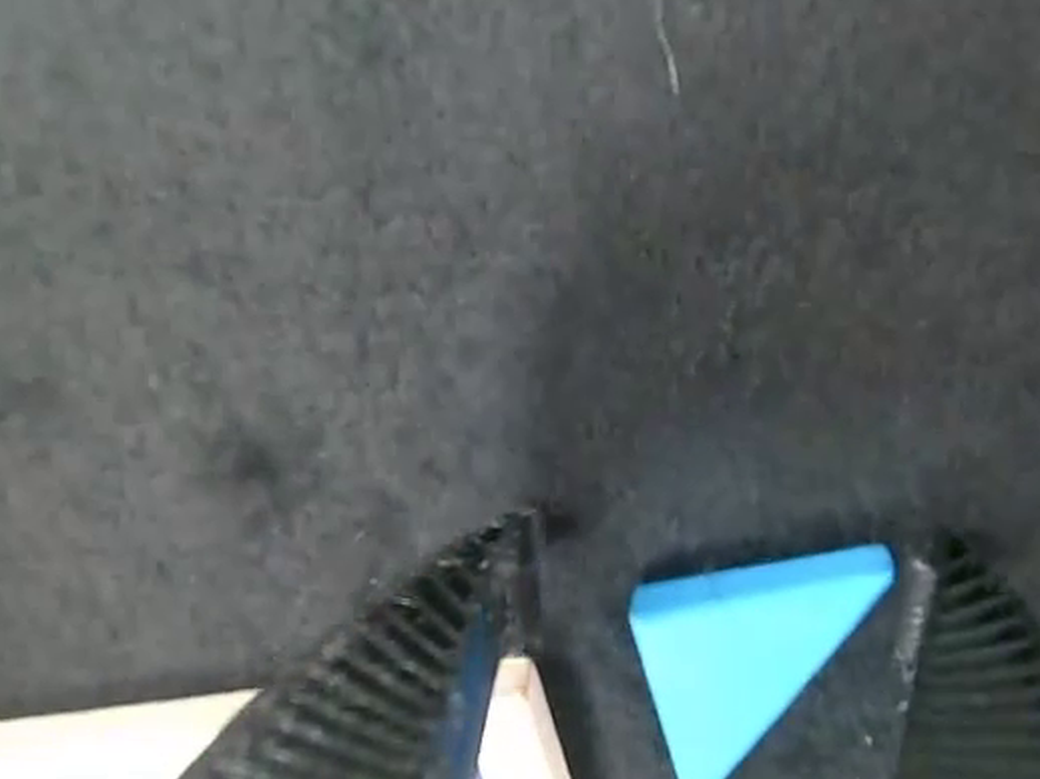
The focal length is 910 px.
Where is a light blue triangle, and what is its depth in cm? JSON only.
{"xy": [733, 641], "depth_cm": 12.2}
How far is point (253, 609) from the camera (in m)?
0.136
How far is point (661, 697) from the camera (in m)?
0.126
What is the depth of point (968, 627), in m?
0.103
